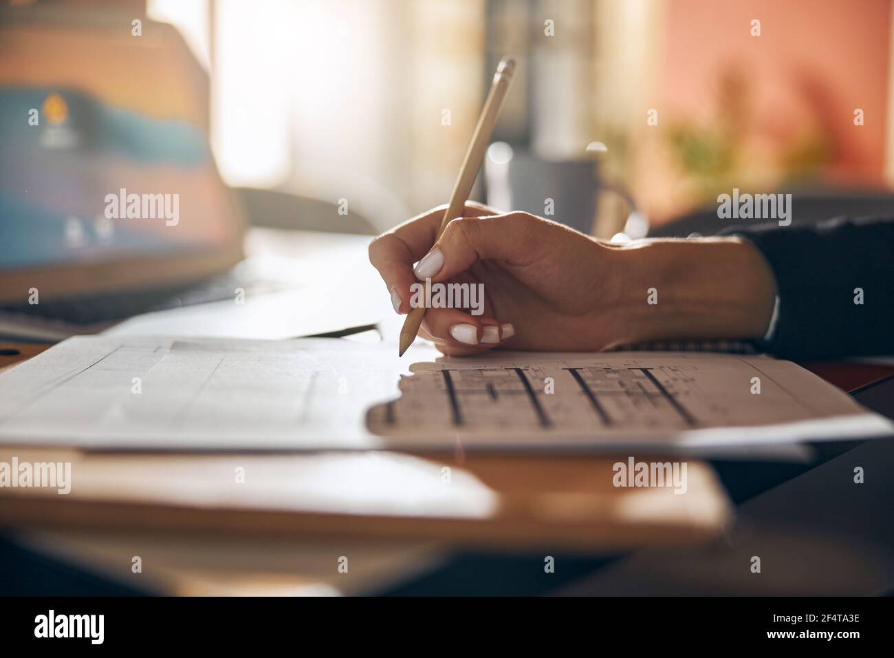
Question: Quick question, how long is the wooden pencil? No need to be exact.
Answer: About 155mm

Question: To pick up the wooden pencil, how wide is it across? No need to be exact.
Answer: About 7mm

